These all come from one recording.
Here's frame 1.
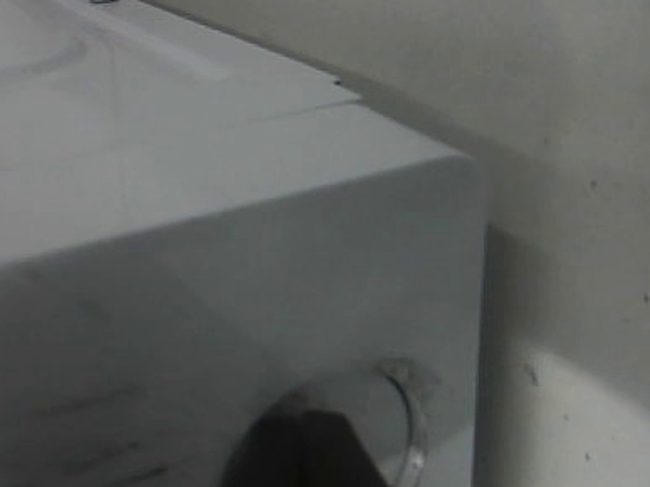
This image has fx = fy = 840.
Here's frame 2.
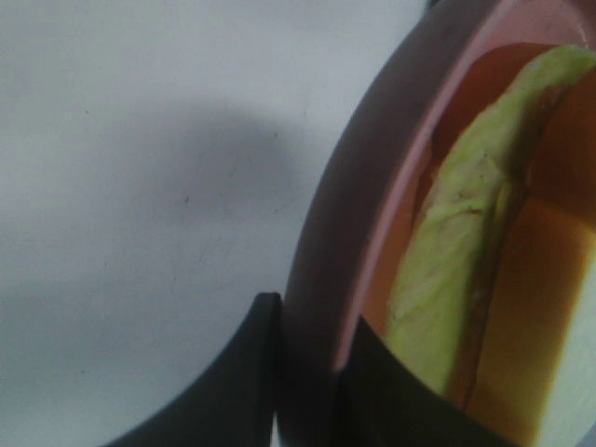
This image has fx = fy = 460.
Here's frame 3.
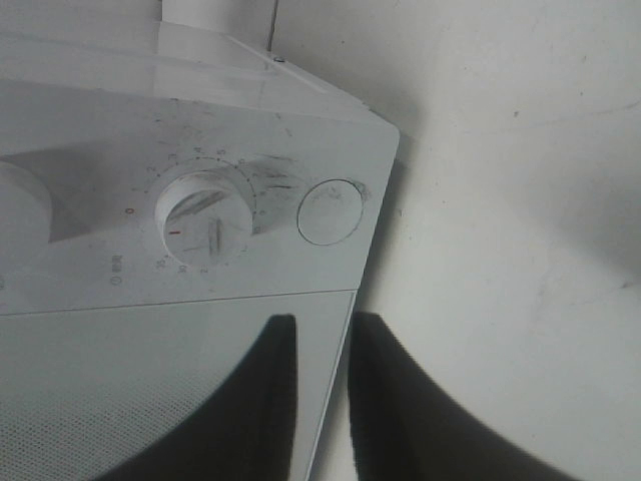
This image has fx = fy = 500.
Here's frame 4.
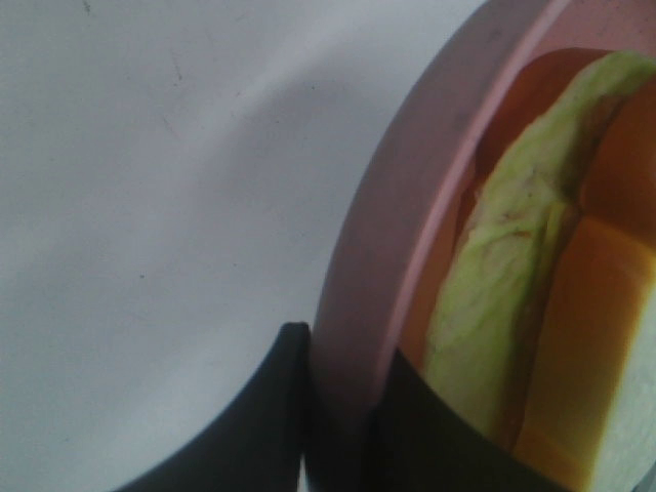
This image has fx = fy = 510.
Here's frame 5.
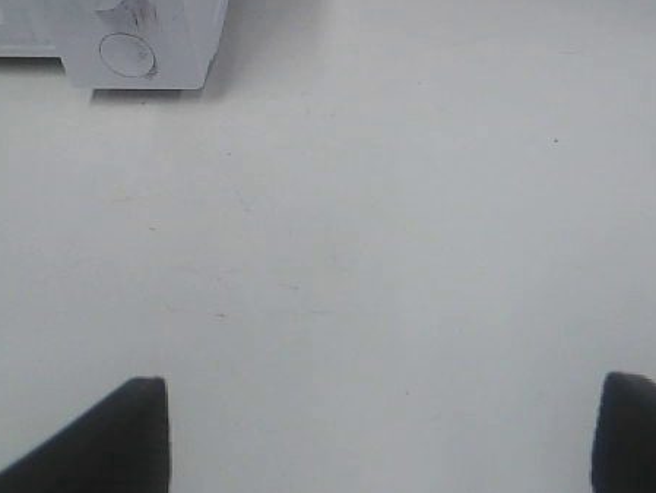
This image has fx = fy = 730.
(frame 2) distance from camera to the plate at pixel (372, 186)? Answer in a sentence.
Looking through the camera, the plate at pixel (372, 186) is about 7.8 cm away.
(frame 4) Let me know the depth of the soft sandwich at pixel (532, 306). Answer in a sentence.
Seen from the camera, the soft sandwich at pixel (532, 306) lies at a depth of 12.3 cm.
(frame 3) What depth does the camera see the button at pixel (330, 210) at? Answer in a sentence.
From the lens, the button at pixel (330, 210) is about 24.5 cm away.
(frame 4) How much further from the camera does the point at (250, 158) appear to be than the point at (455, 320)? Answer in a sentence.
With the point at (455, 320) set to zero depth, the point at (250, 158) sits at 14.5 cm.
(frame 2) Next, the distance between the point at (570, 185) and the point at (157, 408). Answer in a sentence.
Going straight from the point at (570, 185) to the point at (157, 408) covers 29.3 cm.
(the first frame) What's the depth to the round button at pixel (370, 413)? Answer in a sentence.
The picture puts the round button at pixel (370, 413) at a depth of 12.6 cm.
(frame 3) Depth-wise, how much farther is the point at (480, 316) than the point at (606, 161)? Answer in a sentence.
The extra depth of the point at (480, 316) over the point at (606, 161) is 4.7 cm.
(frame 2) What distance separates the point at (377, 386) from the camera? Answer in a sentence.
The point at (377, 386) sits 7.6 cm from the camera.
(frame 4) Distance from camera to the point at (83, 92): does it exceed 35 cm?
no
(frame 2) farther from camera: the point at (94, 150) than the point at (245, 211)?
no
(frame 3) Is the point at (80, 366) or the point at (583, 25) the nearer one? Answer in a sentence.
For the point at (80, 366) versus the point at (583, 25), closer to the camera is the point at (583, 25).
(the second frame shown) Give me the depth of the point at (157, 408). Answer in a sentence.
The range from the camera to the point at (157, 408) is 31.2 cm.
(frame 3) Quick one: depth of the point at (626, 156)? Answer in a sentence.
Along the camera's viewing axis, the point at (626, 156) is 16.2 cm out.
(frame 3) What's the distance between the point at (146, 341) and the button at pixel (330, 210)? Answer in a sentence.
A string stretched from the point at (146, 341) to the button at pixel (330, 210) would measure 10.5 cm.
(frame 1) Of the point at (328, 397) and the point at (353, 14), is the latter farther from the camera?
yes
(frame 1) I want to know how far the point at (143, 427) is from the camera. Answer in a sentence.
The camera's distance to the point at (143, 427) comes out to 10.5 cm.
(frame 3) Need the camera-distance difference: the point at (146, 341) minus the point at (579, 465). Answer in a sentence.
The depth gap between the point at (579, 465) and the farther point at (146, 341) is 6.2 cm.
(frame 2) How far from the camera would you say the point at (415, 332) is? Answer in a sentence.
The point at (415, 332) appears at a camera distance of 12.3 cm.
